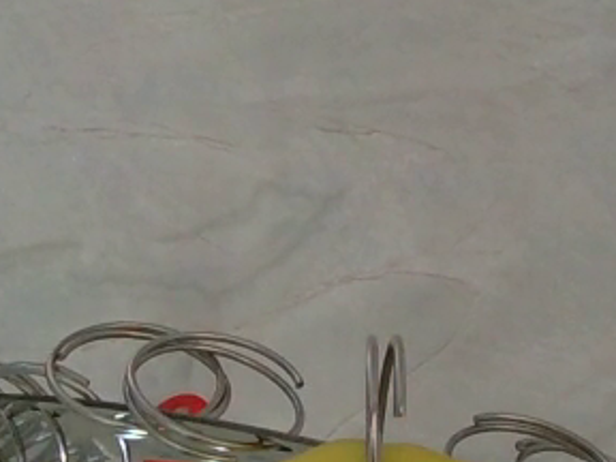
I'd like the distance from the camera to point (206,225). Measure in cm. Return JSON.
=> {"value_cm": 30.7}
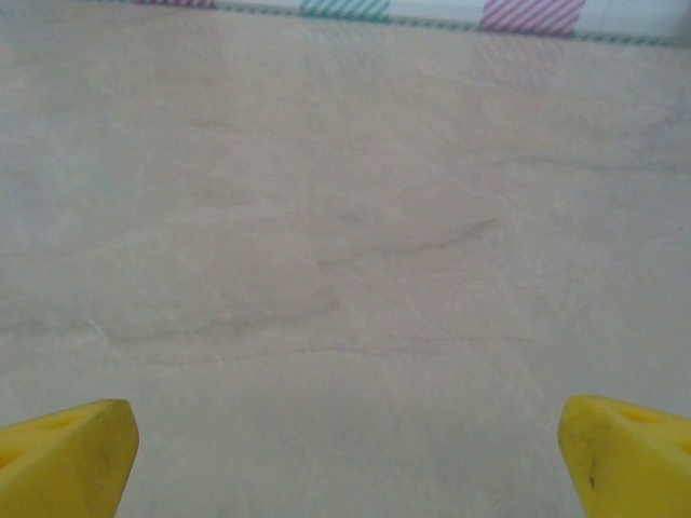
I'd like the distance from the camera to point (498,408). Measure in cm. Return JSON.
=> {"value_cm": 15.2}
